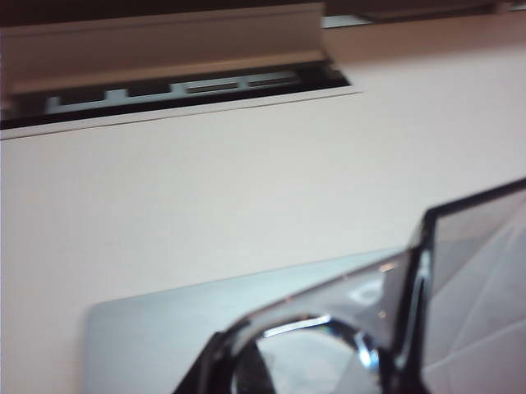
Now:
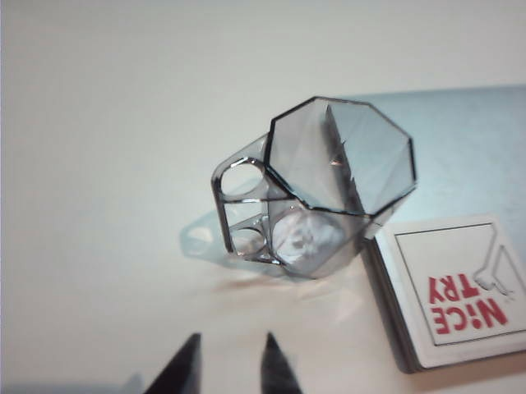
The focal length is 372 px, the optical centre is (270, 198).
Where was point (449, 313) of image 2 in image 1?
out of view
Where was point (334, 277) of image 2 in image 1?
out of view
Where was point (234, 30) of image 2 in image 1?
[12, 190]
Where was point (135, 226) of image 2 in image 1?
out of view
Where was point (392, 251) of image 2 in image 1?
out of view
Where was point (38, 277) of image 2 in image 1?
out of view
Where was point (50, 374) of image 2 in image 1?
out of view
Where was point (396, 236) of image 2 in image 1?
out of view
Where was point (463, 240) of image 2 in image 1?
out of view
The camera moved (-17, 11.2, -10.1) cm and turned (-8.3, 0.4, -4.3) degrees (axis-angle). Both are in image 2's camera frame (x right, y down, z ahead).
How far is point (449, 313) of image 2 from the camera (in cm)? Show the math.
In image 1: out of view, so can't triangulate
Depth ≈ 23.7 cm
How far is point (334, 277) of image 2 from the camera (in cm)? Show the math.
In image 1: out of view, so can't triangulate
Depth ≈ 26.5 cm
